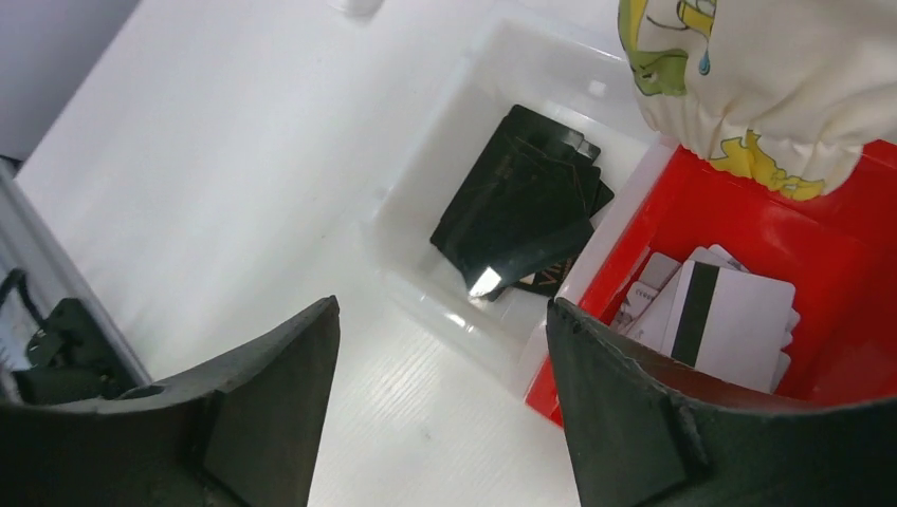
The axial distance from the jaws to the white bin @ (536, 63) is 0.177 m.
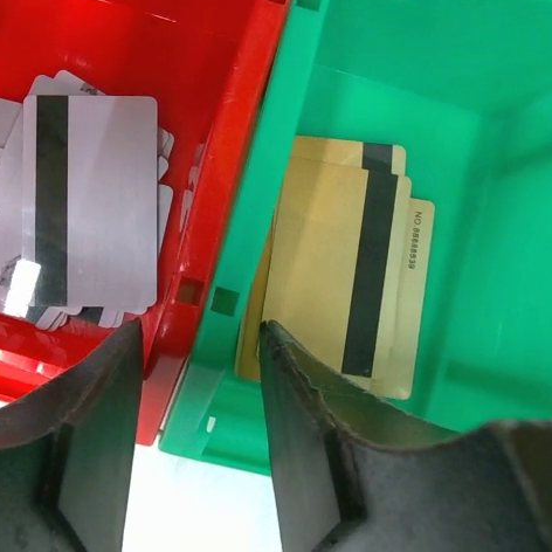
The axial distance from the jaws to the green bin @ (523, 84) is 0.095 m.
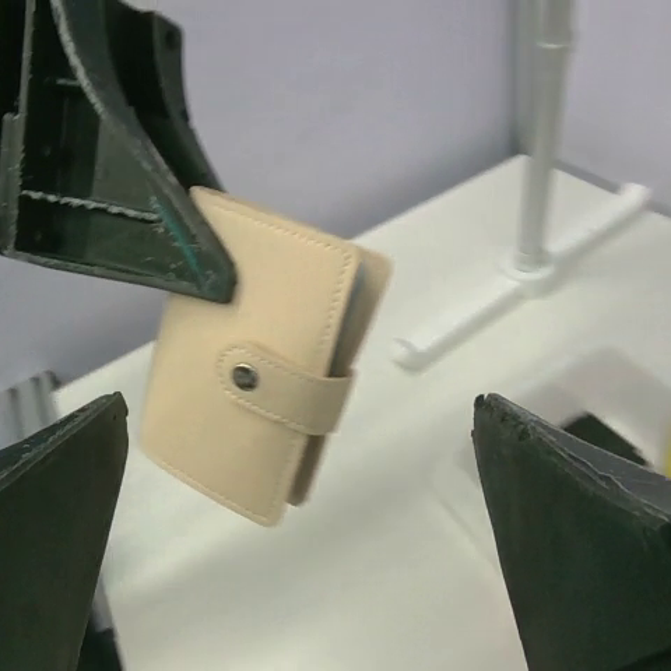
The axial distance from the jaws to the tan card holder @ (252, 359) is 0.038 m.
